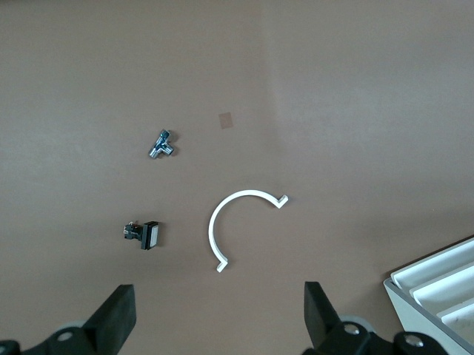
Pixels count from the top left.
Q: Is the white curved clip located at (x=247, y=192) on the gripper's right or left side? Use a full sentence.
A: Measured against the claw, the white curved clip located at (x=247, y=192) lies right.
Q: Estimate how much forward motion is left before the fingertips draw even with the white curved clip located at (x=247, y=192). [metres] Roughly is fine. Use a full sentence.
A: The remaining forward travel before the fingers are even with the white curved clip located at (x=247, y=192) is 0.40 m.
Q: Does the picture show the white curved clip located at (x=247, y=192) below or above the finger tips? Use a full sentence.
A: The white curved clip located at (x=247, y=192) appears above the finger tips in the picture.
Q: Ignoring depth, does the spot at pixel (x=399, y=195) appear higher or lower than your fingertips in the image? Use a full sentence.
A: The spot at pixel (x=399, y=195) is higher in the image.
